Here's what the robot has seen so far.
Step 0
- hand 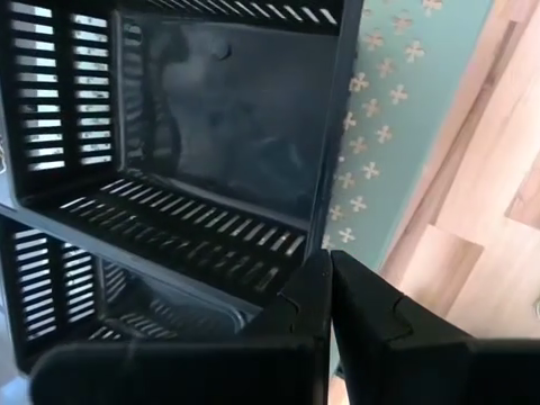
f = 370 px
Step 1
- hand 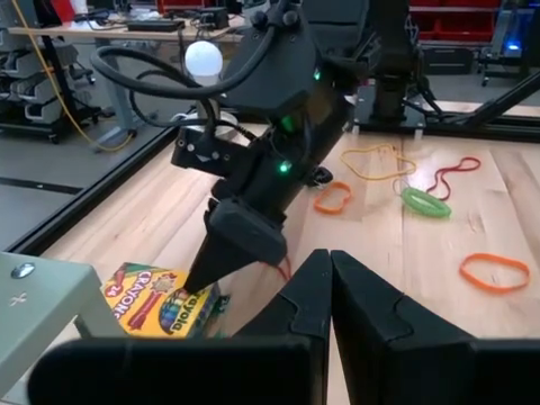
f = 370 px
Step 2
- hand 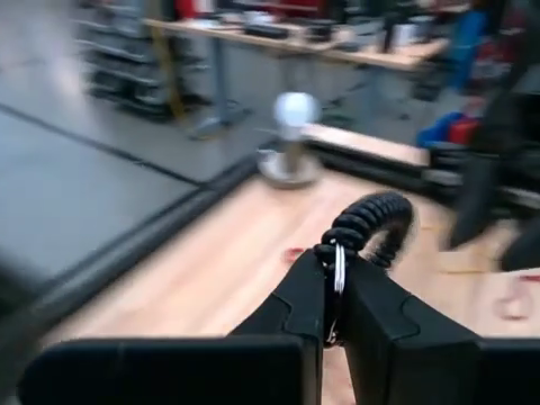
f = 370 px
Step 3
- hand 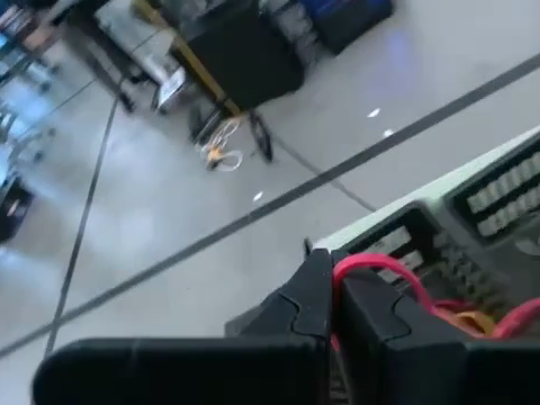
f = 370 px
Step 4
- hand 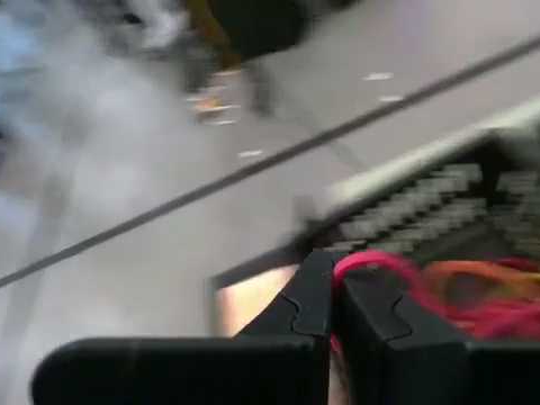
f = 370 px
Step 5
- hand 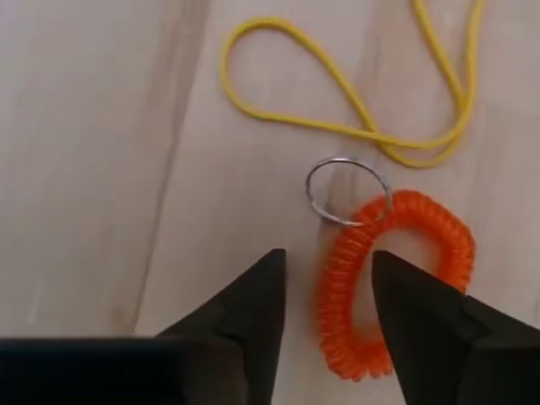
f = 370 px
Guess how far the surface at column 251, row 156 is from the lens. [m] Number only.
0.105
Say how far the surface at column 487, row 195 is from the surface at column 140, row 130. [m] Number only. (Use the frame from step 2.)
2.897
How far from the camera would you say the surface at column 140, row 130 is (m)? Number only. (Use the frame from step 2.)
2.857
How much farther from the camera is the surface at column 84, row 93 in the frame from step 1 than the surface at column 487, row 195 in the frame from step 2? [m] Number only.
2.729
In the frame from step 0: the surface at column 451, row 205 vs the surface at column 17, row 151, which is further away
surface at column 451, row 205
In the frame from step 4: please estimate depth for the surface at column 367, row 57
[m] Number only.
1.799
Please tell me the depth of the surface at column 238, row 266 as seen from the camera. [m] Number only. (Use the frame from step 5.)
0.106
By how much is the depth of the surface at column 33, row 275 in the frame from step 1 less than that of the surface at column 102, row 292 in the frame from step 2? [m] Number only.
0.280
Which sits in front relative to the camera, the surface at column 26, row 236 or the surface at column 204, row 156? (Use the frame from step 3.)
surface at column 204, row 156
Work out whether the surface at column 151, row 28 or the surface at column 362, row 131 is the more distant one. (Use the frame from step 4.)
surface at column 151, row 28
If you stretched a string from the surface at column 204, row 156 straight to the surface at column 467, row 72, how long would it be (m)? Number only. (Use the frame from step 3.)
1.583
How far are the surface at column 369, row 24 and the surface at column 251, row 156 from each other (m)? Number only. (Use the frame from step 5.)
0.053
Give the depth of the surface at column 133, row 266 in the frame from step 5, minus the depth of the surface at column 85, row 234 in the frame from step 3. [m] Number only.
-2.617
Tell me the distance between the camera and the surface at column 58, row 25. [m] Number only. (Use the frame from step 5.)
0.099
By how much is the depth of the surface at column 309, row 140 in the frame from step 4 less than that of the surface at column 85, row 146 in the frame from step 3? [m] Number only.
2.013
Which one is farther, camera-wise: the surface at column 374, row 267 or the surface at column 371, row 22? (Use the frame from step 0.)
surface at column 374, row 267
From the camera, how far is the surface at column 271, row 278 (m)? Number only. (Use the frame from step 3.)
1.572
